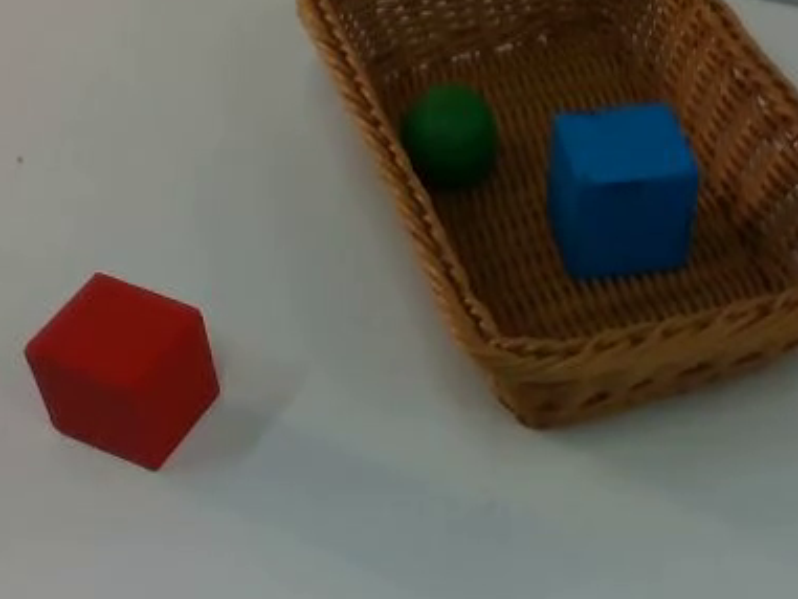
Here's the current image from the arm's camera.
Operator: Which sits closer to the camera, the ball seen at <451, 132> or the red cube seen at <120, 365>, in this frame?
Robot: the red cube
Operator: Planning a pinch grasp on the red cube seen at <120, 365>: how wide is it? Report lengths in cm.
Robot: That'd be about 7.3 centimeters.
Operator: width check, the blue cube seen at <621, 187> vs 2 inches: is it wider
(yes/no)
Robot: Yes.
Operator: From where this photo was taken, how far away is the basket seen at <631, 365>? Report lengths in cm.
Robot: The basket seen at <631, 365> sits about 45.6 centimeters away.
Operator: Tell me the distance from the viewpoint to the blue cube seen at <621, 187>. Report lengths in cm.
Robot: Close to 51.0 centimeters.
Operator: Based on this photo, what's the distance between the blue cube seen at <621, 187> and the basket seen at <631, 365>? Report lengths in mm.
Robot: Straight line: 92 millimeters.
